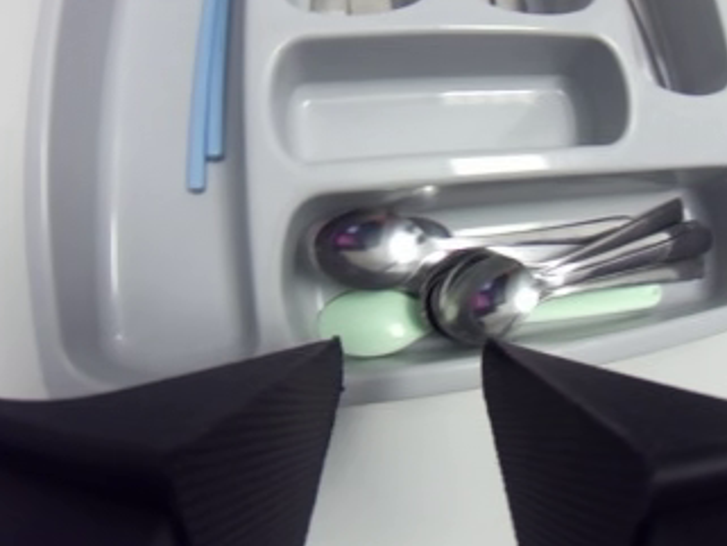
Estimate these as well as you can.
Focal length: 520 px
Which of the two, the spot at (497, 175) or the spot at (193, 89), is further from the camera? The spot at (193, 89) is deeper.
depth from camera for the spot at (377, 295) Roughly 183 millimetres from the viewpoint.
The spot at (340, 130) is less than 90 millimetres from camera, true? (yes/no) No
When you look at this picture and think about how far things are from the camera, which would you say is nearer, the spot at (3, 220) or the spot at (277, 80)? That's the spot at (277, 80).
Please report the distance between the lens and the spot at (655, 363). It's roughly 198 millimetres from the lens.
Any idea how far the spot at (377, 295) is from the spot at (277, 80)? Somewhere around 81 millimetres.
